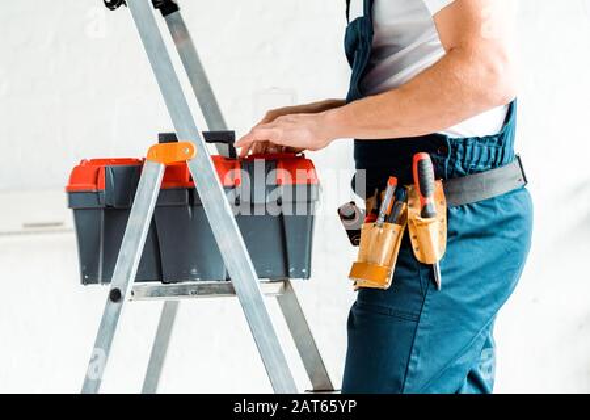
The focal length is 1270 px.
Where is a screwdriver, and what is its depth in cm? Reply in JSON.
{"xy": [426, 196], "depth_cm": 195.9}
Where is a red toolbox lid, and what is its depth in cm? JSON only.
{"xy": [181, 172], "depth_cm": 206.6}
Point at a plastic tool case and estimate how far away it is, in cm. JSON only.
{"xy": [185, 222], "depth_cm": 209.2}
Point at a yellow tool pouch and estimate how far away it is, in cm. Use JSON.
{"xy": [391, 242], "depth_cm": 200.7}
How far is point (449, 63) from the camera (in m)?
1.840
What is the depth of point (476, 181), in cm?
200.4
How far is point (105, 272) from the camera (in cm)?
208.5
